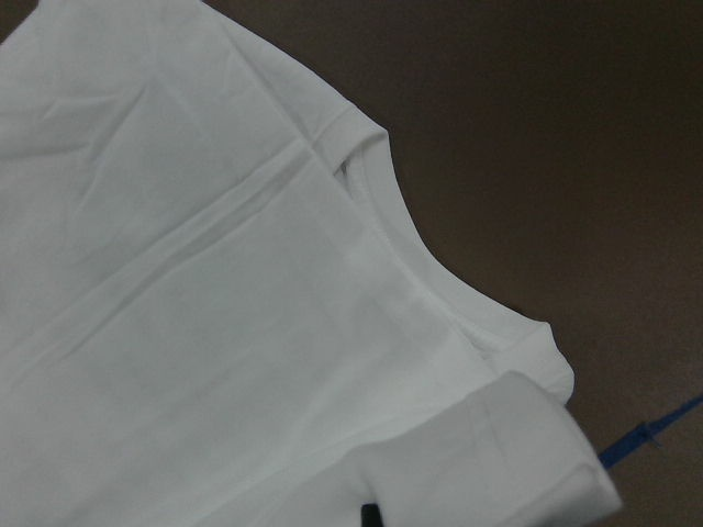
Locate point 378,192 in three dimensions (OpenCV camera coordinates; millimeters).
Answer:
(15, -40, 295)

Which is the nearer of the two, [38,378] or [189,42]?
[189,42]

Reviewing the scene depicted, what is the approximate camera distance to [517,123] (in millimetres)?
286

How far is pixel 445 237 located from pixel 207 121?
0.512 ft

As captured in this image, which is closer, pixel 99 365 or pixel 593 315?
pixel 593 315

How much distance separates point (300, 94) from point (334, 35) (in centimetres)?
3.9

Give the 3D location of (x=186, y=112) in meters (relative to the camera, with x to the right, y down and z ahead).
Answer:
(-0.099, -0.089, 0.301)

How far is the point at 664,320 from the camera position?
284 mm

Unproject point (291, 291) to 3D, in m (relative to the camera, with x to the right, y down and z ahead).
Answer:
(-0.036, 0.018, 0.303)

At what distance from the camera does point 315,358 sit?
304mm

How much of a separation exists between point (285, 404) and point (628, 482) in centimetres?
20.5

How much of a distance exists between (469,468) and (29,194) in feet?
0.985

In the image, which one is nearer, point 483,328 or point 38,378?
point 483,328

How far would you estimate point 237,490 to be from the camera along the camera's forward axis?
311 mm

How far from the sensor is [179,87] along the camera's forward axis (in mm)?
300

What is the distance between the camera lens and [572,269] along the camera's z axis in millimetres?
288

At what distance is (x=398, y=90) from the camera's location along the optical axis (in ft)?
0.954

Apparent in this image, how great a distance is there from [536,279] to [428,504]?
16.2 centimetres

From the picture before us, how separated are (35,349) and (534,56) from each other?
0.351m

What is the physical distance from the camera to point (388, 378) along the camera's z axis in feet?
0.984

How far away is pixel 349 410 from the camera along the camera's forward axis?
30.3 cm
